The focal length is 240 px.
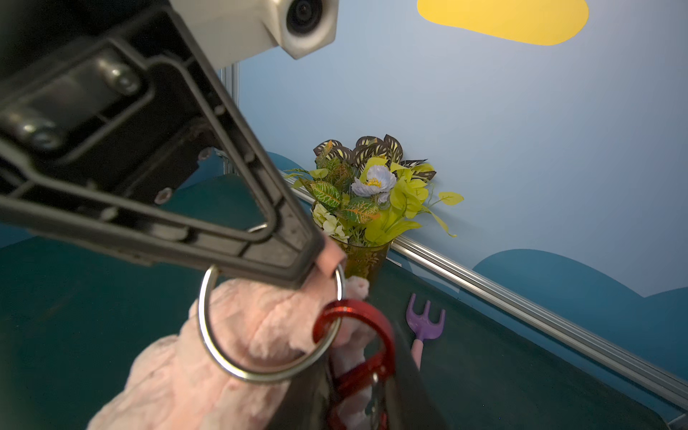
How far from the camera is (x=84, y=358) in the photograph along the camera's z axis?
33.8 centimetres

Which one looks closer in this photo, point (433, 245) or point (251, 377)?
point (251, 377)

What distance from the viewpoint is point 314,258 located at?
0.259ft

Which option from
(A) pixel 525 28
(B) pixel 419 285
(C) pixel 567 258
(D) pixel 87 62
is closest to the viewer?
(D) pixel 87 62

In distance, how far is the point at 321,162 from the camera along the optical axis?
0.48m

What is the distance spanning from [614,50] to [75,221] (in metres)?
0.57

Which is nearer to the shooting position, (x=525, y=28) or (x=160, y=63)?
(x=160, y=63)

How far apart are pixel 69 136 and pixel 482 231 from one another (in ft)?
1.95

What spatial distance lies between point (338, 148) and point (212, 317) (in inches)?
19.18

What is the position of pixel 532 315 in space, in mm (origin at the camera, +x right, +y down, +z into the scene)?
(379, 214, 486)

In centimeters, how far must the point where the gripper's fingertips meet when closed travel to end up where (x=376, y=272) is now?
40.8

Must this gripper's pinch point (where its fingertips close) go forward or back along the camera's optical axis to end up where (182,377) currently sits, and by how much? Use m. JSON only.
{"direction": "back", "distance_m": 0.018}

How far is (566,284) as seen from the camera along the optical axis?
47.8 centimetres

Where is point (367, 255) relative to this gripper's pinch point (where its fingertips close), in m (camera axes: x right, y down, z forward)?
(0.040, 0.037, 0.336)

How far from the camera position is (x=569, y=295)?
48.0 centimetres

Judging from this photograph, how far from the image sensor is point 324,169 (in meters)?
0.43

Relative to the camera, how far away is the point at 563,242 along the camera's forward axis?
0.46 meters

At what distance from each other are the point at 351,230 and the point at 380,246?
0.06 meters

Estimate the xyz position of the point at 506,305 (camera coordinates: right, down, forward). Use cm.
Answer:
(33.5, 20.0, 49.9)

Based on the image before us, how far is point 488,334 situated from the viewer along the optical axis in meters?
0.52

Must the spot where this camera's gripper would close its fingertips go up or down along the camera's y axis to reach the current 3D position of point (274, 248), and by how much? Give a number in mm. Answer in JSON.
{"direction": "up", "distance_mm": 37}

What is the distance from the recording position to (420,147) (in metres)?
0.52

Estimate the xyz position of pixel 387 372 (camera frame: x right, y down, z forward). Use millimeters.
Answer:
(13, 47, 72)

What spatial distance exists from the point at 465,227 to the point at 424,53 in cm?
34.4

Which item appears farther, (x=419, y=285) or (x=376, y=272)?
(x=419, y=285)

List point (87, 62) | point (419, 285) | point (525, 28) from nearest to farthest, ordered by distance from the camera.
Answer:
point (87, 62), point (525, 28), point (419, 285)

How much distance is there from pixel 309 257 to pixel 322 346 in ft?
0.09
